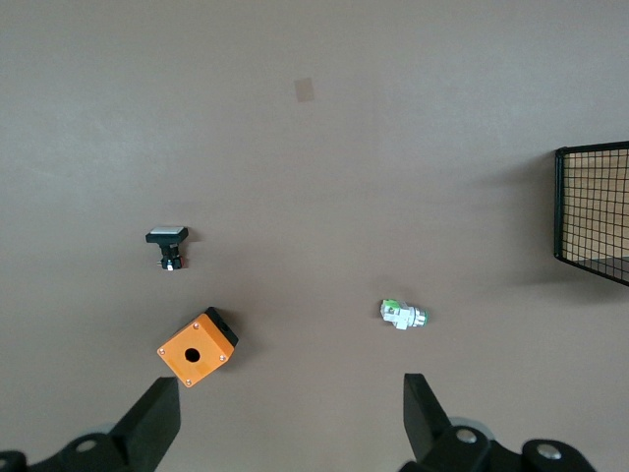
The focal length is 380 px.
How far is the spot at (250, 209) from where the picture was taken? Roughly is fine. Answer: 552mm.
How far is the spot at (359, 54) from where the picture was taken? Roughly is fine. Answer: 507mm.
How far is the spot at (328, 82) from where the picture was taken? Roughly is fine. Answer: 515mm.
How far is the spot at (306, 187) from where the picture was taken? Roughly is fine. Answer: 543mm.
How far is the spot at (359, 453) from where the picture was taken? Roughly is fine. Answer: 621mm.
